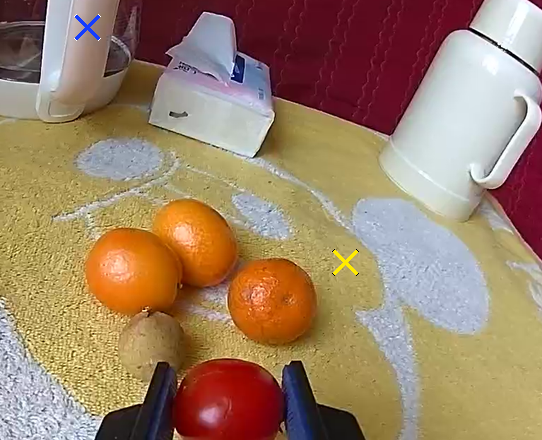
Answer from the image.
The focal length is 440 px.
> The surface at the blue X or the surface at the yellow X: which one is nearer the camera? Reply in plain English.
Comparing how far the surface at the blue X and the surface at the yellow X are from the camera, the nearer is the surface at the blue X.
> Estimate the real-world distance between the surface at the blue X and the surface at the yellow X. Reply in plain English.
The surface at the yellow X lies at a distance from the surface at the blue X of about 21.3 cm.
